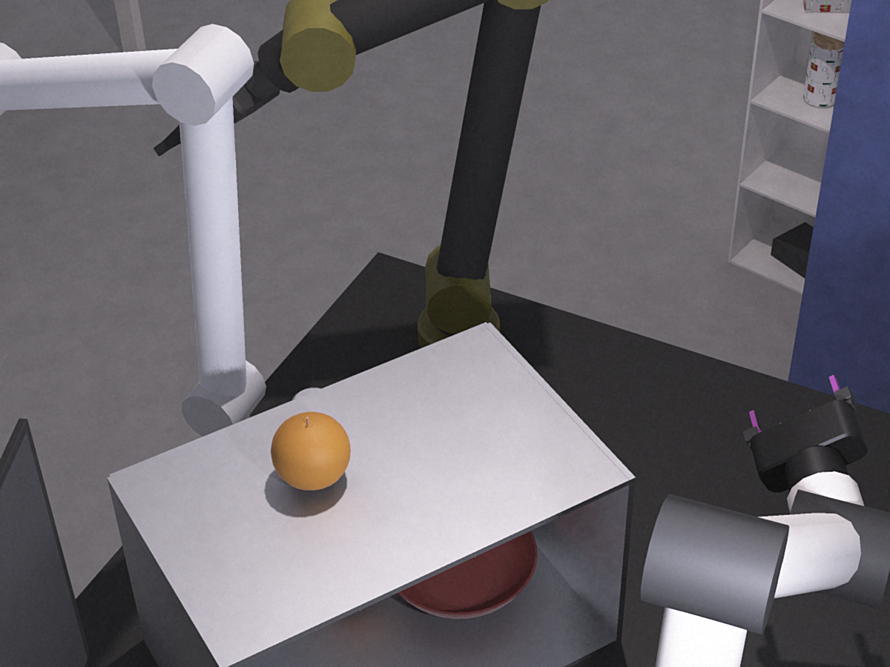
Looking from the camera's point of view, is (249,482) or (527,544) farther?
(527,544)

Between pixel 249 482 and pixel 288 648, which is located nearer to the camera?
pixel 249 482

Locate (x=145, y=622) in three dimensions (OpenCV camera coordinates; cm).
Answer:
(-34.2, 33.1, 184.6)

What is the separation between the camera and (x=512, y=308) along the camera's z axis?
234.6cm

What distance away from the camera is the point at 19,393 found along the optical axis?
3.31 m

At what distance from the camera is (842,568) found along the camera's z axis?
4.991 feet

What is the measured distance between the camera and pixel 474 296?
218.1cm

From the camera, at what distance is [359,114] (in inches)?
159.59

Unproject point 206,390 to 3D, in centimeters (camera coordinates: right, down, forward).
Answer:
(-28.0, 6.7, 190.2)

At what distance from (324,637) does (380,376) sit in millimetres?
322

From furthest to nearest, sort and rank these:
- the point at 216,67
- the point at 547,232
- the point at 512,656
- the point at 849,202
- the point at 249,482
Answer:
the point at 547,232, the point at 849,202, the point at 512,656, the point at 249,482, the point at 216,67

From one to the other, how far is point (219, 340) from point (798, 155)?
2.01 m

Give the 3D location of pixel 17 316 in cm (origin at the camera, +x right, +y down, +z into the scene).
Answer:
(-92.4, -3.8, 349.5)

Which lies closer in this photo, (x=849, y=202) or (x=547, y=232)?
(x=849, y=202)

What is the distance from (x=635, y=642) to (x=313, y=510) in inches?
17.82

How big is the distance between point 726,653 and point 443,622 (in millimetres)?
588

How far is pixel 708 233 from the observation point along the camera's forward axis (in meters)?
3.67

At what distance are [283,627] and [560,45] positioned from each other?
2.94 meters

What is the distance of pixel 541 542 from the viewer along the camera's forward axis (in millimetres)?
1980

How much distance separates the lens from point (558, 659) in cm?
186.6

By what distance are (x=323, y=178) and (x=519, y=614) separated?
2.09 metres

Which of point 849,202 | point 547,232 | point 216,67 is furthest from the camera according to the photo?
point 547,232

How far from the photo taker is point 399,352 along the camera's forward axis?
2.28 m
